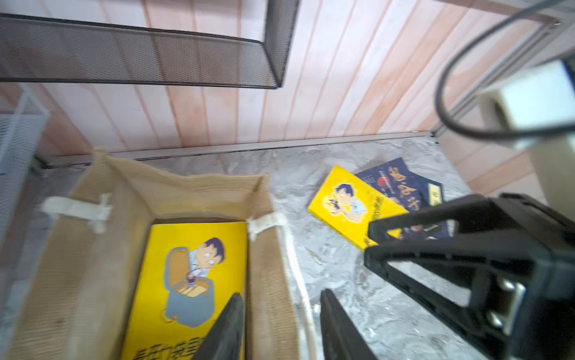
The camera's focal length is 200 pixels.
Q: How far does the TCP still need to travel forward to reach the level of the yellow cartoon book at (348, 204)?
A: ~14.1 inches
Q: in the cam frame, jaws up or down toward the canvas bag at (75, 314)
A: Down
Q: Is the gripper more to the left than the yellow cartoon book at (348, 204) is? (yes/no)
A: Yes
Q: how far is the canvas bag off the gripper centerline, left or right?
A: Left 6.8 inches
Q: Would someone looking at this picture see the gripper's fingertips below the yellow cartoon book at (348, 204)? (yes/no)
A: Yes
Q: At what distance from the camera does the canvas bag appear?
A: ~6.5 inches
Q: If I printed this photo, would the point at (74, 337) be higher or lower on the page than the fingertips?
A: Lower
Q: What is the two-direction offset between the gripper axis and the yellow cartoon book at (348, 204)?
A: Right 6.4 inches, down 7.0 inches
